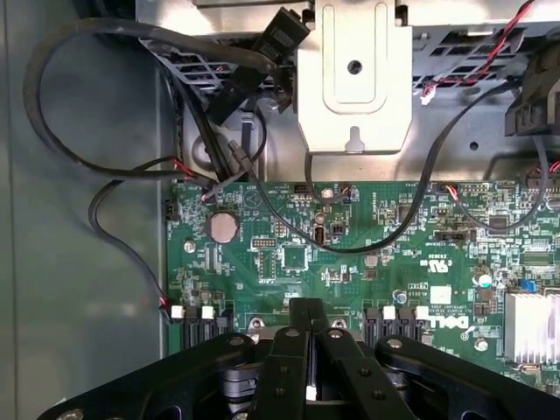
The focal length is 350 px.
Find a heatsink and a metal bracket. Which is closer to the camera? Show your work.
Heatsink: pixel (529, 325), depth ≈ 21.5 cm
Metal bracket: pixel (354, 79), depth ≈ 14.7 cm
Depths: 14.7 < 21.5
Closer to the camera: metal bracket
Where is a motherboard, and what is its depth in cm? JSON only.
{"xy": [350, 254], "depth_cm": 23.2}
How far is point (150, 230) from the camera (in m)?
0.223
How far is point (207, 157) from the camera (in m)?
0.253
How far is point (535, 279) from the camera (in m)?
0.223
